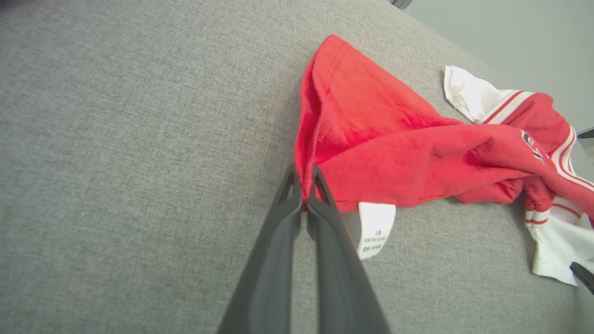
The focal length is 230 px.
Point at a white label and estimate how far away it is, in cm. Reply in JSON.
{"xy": [376, 214], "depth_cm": 12.9}
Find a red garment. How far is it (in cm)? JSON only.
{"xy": [399, 156], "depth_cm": 13.7}
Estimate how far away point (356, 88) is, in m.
0.17
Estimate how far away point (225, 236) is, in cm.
11.9
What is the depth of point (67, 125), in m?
0.11
